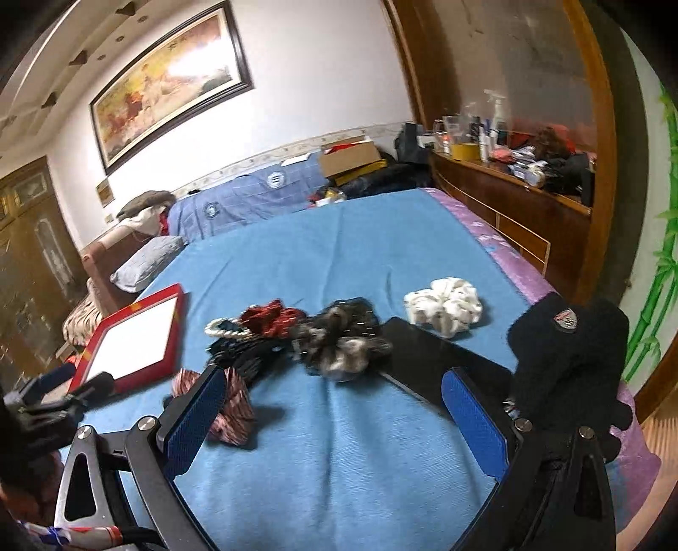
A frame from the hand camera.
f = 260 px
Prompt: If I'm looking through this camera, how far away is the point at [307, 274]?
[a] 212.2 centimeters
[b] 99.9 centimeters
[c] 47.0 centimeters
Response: c

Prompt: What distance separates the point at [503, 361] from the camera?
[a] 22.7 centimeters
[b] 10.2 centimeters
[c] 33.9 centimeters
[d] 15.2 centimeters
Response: a

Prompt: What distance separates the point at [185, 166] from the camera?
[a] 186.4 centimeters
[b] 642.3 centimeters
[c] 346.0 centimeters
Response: a

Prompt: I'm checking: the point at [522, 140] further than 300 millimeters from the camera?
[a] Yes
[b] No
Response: a

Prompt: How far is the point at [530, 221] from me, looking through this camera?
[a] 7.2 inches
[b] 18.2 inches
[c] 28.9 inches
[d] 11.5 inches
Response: b

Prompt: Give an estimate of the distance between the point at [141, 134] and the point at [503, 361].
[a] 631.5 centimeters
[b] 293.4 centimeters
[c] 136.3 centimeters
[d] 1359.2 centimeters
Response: b

